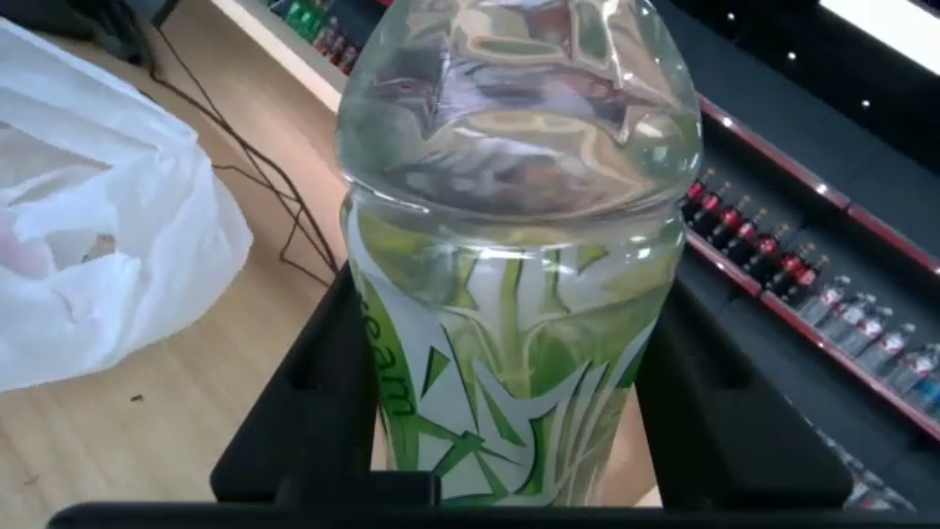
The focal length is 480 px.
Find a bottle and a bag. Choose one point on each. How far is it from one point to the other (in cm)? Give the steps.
Bottle: at (876, 359), depth ≈ 170.9 cm
Bag: at (125, 235), depth ≈ 30.4 cm
Gap across the image ≈ 173.2 cm
Depth gap = 170.9 − 30.4 = 140.5 cm
Distance = √(gap across the image² + depth gap²) = √(173.2² + 140.5²) = 223.0 cm
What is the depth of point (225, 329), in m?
0.373
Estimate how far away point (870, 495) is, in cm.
154.9
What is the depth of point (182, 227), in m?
0.328
